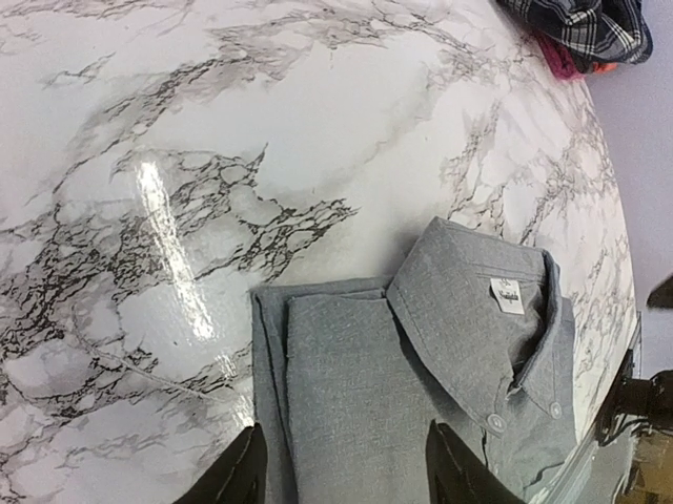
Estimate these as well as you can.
Let me know if the small button at <496, 422> or the cloth at <363, 361> is nearer to the fingertips.
=> My pick is the cloth.
